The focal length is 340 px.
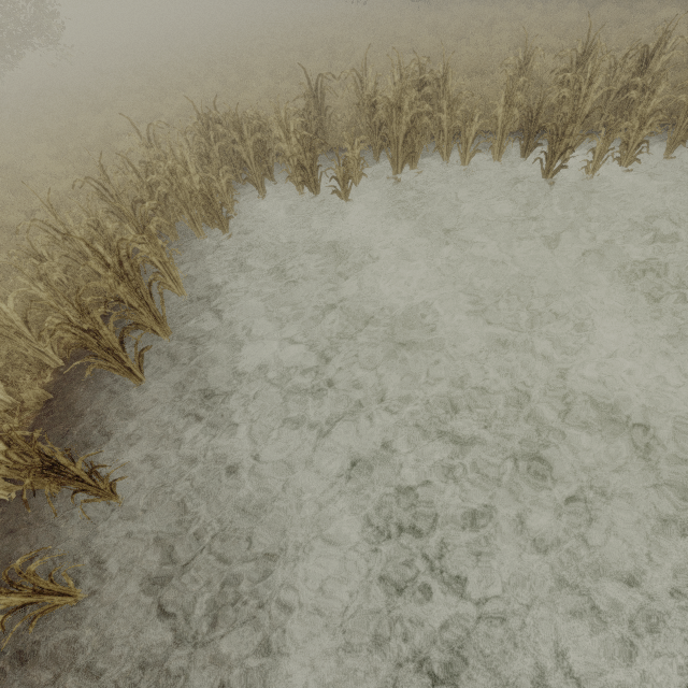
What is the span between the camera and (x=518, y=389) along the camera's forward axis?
448 centimetres

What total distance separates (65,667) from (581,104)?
36.1ft

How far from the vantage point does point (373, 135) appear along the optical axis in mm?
8273

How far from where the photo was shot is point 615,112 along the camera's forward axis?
25.1 feet

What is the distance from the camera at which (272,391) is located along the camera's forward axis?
4855 mm

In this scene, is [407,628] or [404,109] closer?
[407,628]

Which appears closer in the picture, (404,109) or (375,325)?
(375,325)

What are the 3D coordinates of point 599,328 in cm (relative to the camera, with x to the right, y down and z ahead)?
(367, -22, 495)

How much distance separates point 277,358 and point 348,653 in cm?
350

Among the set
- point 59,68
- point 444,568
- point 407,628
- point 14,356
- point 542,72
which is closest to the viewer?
point 407,628

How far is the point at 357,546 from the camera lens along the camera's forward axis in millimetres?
3521

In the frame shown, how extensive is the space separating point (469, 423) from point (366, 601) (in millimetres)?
2223

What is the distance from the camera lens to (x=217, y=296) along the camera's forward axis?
6.38 metres

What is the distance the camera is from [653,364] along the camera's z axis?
4469 mm

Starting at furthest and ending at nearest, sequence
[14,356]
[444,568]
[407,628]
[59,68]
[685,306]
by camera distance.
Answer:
[59,68] → [14,356] → [685,306] → [444,568] → [407,628]

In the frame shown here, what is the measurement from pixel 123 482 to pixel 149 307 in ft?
8.16

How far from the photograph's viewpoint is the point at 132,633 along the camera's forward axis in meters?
3.25

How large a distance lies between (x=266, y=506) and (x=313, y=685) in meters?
1.55

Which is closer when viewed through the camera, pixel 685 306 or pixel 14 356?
pixel 685 306

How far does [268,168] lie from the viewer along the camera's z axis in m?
8.77

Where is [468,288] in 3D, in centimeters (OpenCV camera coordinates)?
(208, -93, 577)

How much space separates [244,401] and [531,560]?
3742 millimetres
